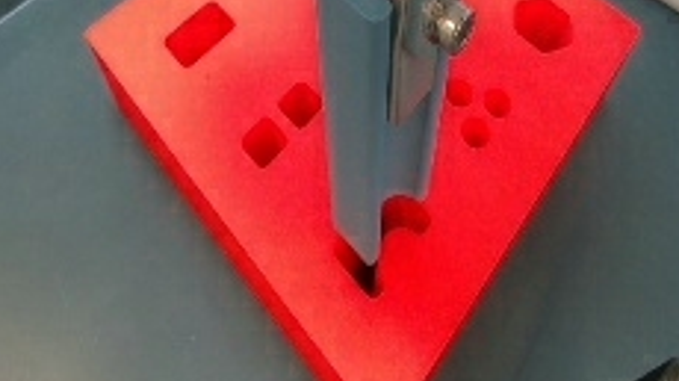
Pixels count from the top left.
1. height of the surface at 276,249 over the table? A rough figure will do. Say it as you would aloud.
Two inches.
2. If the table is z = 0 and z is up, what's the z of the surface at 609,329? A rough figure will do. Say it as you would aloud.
Zero inches.
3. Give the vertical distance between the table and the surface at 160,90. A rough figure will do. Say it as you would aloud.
Two inches.
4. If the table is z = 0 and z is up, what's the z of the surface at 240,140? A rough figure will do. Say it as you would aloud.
Two inches.
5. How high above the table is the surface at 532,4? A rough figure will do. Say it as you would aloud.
Two inches.
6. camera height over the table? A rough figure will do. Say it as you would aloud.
Nine inches.
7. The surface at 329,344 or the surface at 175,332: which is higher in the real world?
The surface at 329,344.
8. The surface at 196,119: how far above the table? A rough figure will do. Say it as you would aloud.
Two inches.
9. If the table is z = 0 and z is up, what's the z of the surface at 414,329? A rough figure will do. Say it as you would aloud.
Two inches.
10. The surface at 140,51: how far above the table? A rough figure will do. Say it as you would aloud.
Two inches.
